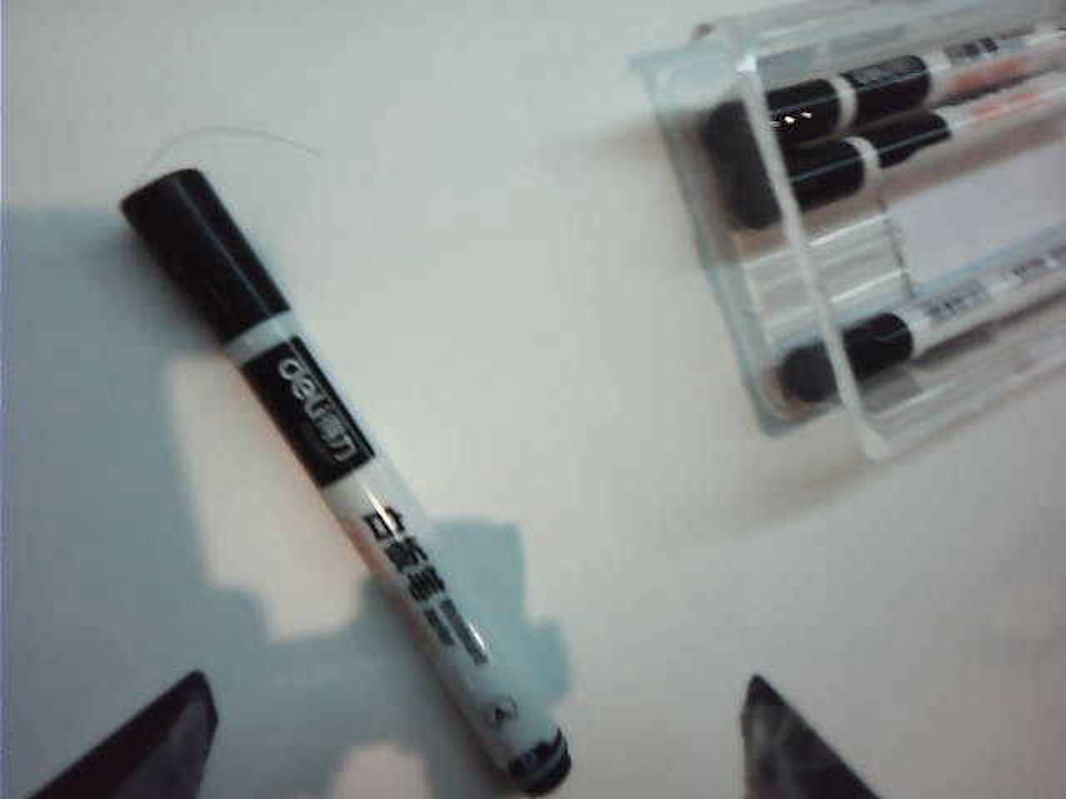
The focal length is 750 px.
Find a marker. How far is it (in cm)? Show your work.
Pixel: (175, 212)
Opposite edges: (326, 502), (385, 462)
Span in the image = √((385 - 326)² + (502 - 462)²) = 71 px
Physical span ≈ 1.4 cm
Depth = focal length × physical span / span in the image = 750 × 1.4 / 71 = 14.8 cm
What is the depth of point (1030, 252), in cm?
22.3
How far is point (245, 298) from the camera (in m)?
0.14
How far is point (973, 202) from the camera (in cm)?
22.2
